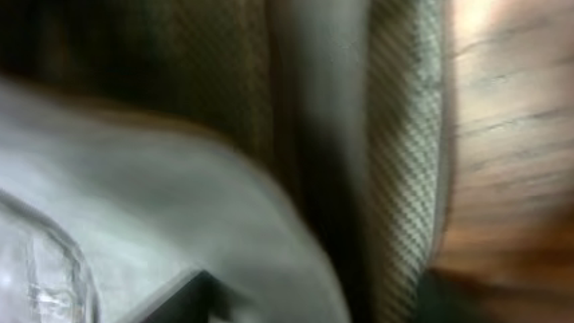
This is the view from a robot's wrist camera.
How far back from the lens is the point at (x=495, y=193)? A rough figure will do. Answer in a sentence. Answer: The range from the camera to the point at (x=495, y=193) is 8 centimetres.
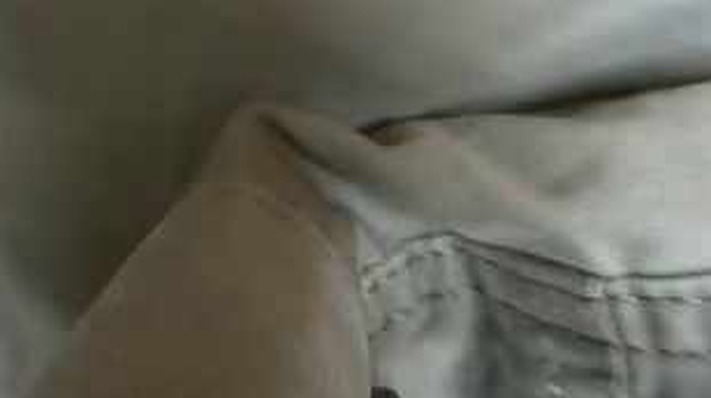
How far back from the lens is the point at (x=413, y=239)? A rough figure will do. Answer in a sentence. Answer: The range from the camera to the point at (x=413, y=239) is 12 centimetres.
